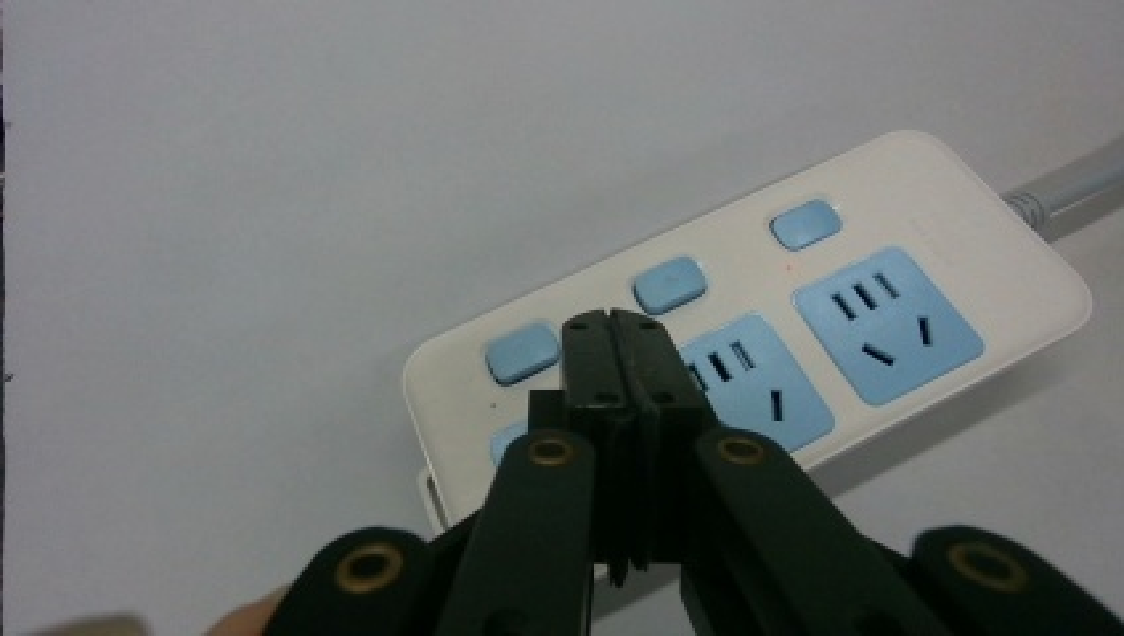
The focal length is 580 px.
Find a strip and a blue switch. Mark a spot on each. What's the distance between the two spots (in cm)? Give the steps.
Strip: pixel (913, 223), depth ≈ 15.6 cm
Blue switch: pixel (523, 353), depth ≈ 14.6 cm
Offset across the image ≈ 11.1 cm
Depth offset = 15.6 - 14.6 = 1.0 cm
Straight-line distance = sqrt(offset across the image^2 + depth offset^2) = sqrt(11.1^2 + 1.0^2) = 11.1 cm
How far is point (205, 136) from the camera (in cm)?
23.1
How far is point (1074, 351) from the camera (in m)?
0.166
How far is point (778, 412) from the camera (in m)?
0.137
